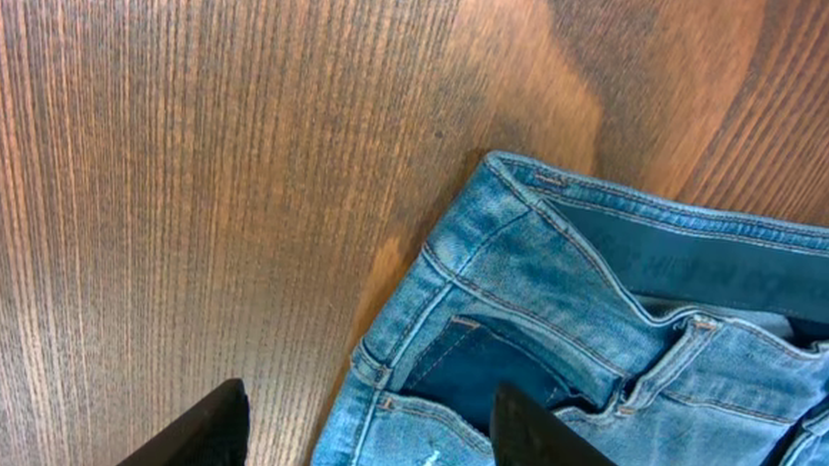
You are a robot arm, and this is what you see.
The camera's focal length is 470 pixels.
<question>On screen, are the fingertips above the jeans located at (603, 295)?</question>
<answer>No.</answer>
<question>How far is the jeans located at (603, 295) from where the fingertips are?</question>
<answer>From the end effector fingertips to the jeans it is 10.8 centimeters.</answer>
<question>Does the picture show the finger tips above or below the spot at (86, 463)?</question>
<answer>In the picture, the finger tips are above the spot at (86, 463).</answer>
